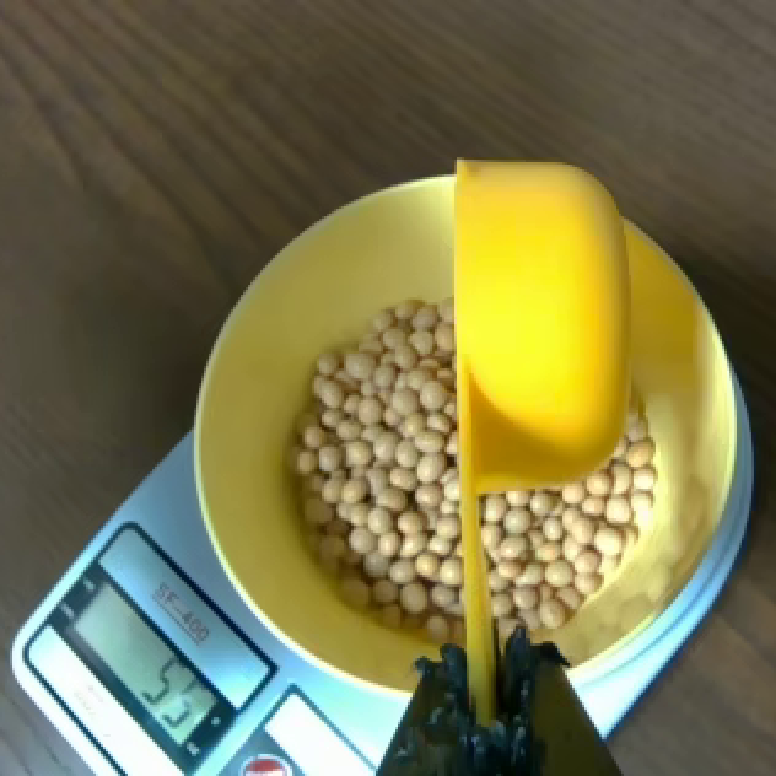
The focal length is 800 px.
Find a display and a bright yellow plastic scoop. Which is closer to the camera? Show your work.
Display: at (173, 696), depth ≈ 23.1 cm
Bright yellow plastic scoop: at (539, 224), depth ≈ 12.3 cm
Compare the depths: 12.3 < 23.1
Closer: bright yellow plastic scoop
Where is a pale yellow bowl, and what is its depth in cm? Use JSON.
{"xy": [369, 259], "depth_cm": 20.4}
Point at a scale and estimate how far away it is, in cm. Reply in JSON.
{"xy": [227, 737], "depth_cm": 22.6}
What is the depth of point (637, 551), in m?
0.198
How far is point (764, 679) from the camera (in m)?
0.229
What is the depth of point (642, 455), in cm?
20.4
